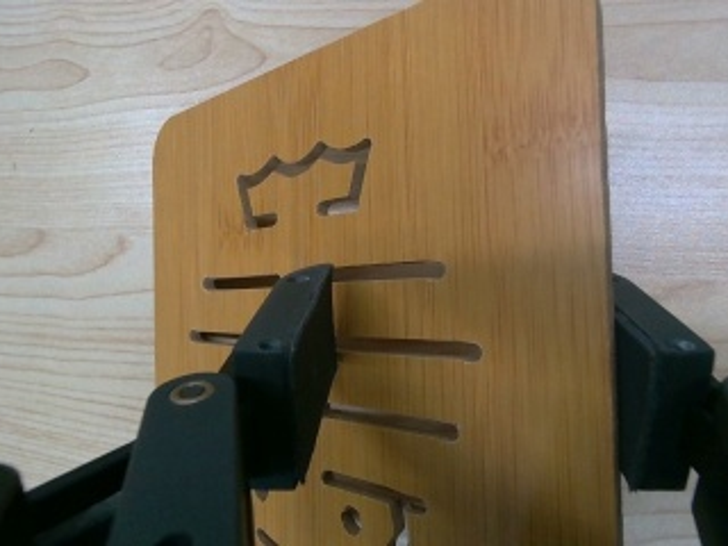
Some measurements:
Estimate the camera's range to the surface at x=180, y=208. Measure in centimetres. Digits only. 14.8
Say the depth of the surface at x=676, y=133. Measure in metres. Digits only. 0.125
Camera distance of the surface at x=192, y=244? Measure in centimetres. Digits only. 14.4
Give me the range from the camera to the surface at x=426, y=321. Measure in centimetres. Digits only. 8.7
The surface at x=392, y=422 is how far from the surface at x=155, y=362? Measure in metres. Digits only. 0.096
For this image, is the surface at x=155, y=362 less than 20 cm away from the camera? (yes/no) yes
